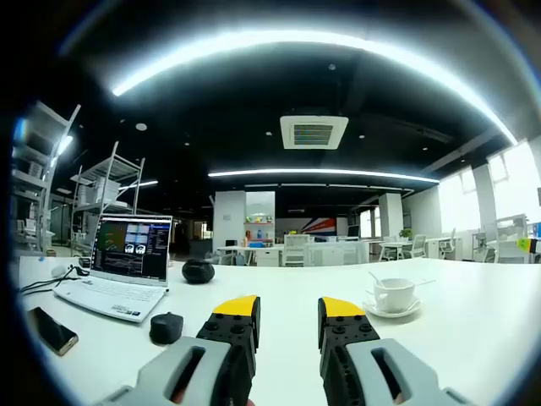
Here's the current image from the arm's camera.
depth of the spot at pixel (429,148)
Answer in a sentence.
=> The spot at pixel (429,148) appears at a camera distance of 2594 mm.
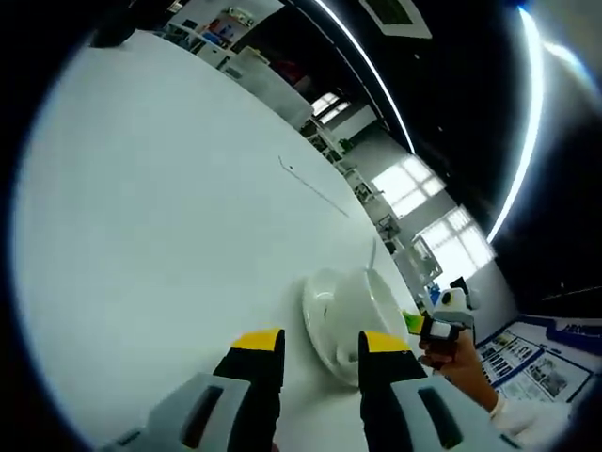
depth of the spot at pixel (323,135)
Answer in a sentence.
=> The spot at pixel (323,135) appears at a camera distance of 3848 mm.
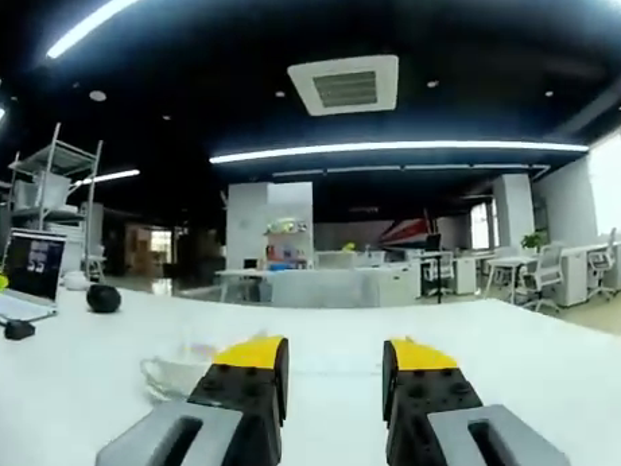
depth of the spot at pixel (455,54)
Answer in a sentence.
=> The spot at pixel (455,54) appears at a camera distance of 1897 mm.
